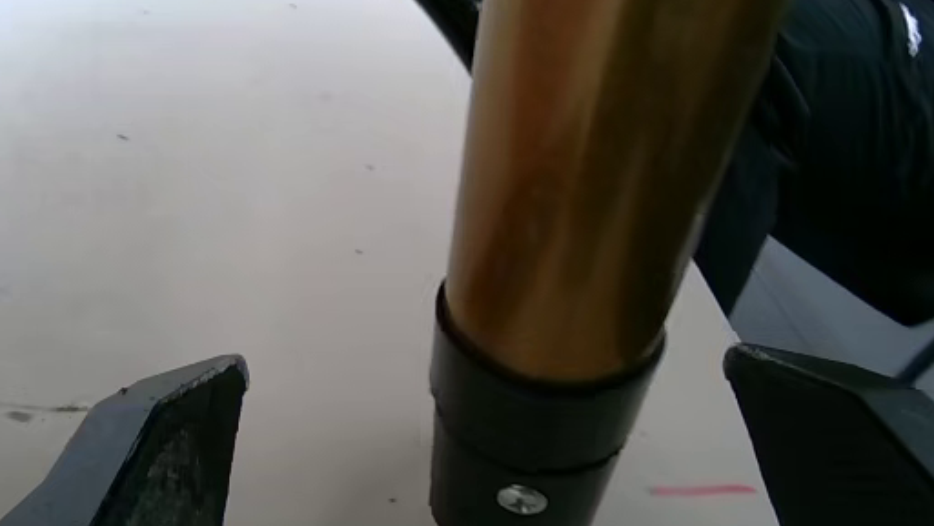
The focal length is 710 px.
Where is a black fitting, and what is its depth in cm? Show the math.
Location: (527, 448)
Edges: (435, 417), (615, 459)
Size in pixels = sqrt((615 - 435)^2 + (459 - 417)^2) = 185 px
Actual size ≈ 2.3 cm
Distance from the camera = focal length * actual size / size in pixels = 710 * 2.3 / 185 = 8.8 cm
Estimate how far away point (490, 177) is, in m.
0.07
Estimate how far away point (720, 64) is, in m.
0.06
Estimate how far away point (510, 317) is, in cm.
7.5
